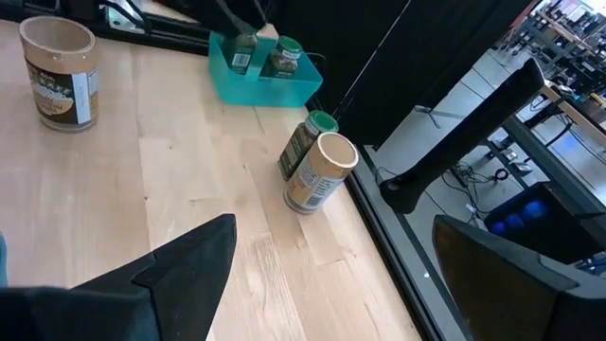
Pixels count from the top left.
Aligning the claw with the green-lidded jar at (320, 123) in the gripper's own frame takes 1 cm right and 3 cm down.
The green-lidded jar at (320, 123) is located 31 cm from the end effector's fingertips.
